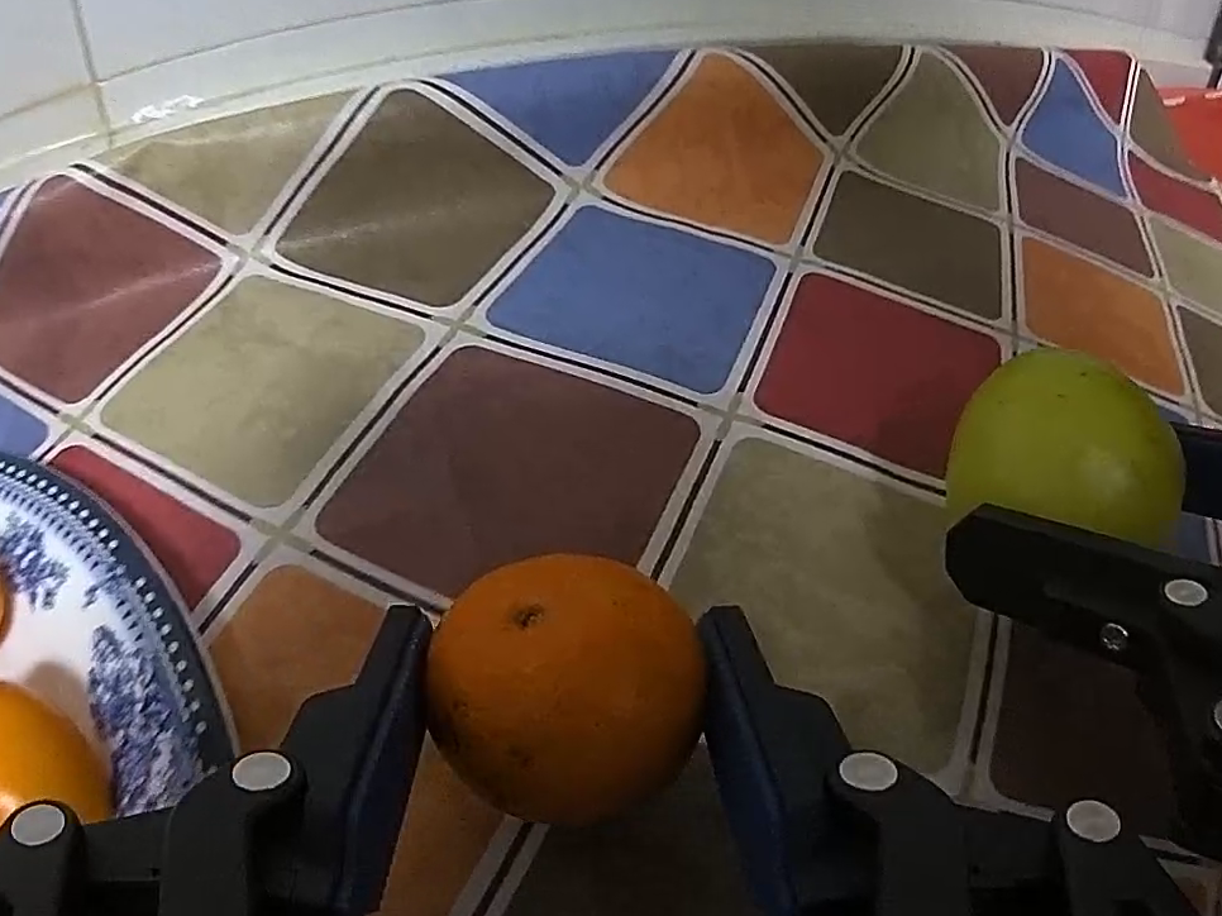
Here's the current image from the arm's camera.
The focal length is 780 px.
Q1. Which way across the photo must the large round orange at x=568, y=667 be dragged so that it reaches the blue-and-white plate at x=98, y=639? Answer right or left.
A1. Left.

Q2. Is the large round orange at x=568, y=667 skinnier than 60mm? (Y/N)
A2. Y.

